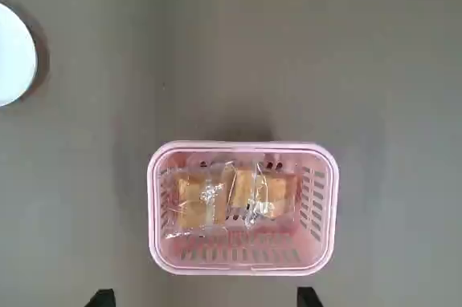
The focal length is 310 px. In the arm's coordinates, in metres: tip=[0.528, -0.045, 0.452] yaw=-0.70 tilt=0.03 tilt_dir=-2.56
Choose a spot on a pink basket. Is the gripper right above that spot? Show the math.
Pink basket: pixel (243, 271)
Spot straight below the gripper: (222, 186)
Offset right in the picture ≈ 0.029 m
Offset up in the picture ≈ -0.120 m
Picture right, in the arm's axes = (cos(yaw), sin(yaw)) = (cos(-0.70), sin(-0.70)) = (0.765, -0.644)
Picture up, in the arm's axes = (-sin(yaw), cos(yaw)) = (0.644, 0.765)
Move = offset right * picture right + offset up * picture up = 0.029 * (0.765, -0.644) + (-0.120) * (0.644, 0.765) = (-0.055, -0.110) m
Target = tip + move = (0.528, -0.045) + (-0.055, -0.110) = (0.473, -0.155) m
Length of the move = sqrt((-0.055)^2 + (-0.110)^2) = 0.123 m
Lined up (within 0.02 m)? 0.123 >= 0.02, so no
